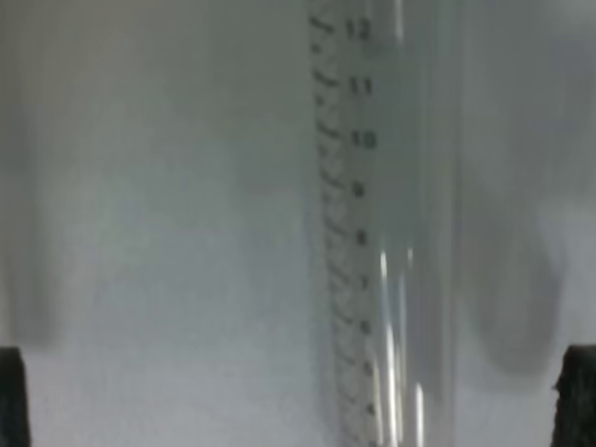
Q: How far does the surface at (155, 231) lie from the point of view of this shot? Use inches. Answer in JSON.
A: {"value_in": 5.1}
Q: How far does the surface at (246, 419) lie from the point of view of this shot? Use inches. Answer in JSON.
A: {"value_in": 5.7}
Q: How far does the surface at (63, 337) lie from the point of view of this shot? Use inches. Answer in JSON.
A: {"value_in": 5.4}
Q: How far does the surface at (69, 225) lie from the point of view of this shot? Use inches. Answer in JSON.
A: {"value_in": 5.1}
Q: How far does the surface at (145, 271) lie from the point of view of this shot? Use inches. Answer in JSON.
A: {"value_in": 5.2}
